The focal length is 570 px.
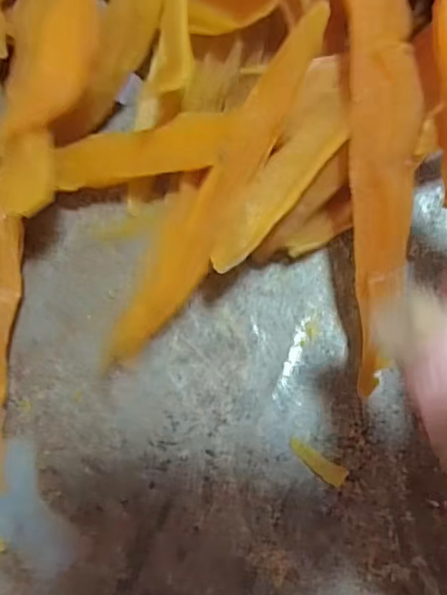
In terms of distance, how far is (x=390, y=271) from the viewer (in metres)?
0.18

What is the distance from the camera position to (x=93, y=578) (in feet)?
0.71

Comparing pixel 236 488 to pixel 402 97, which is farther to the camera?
pixel 236 488

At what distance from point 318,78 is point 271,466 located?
5.39 inches

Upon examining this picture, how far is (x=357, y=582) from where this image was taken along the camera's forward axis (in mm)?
205

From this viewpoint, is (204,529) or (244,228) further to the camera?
(204,529)

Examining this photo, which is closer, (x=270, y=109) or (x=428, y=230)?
(x=270, y=109)

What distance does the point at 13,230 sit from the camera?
22.0cm

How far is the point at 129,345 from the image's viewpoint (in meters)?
0.21

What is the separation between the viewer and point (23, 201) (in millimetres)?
193

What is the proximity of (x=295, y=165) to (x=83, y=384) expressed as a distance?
116mm

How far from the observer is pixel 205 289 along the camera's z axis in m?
0.22

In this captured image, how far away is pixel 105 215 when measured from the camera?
0.23 metres

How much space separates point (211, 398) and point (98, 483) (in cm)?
5.4

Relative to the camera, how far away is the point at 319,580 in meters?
0.21

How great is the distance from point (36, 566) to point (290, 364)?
121mm

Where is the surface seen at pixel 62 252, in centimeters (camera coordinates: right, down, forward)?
(-6.4, -1.8, 23.2)

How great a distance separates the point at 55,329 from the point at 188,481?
0.08m

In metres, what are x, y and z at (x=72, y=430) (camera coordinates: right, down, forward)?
(-0.058, 0.051, 0.222)

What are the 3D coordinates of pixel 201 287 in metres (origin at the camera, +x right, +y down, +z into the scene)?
(-0.008, -0.004, 0.221)
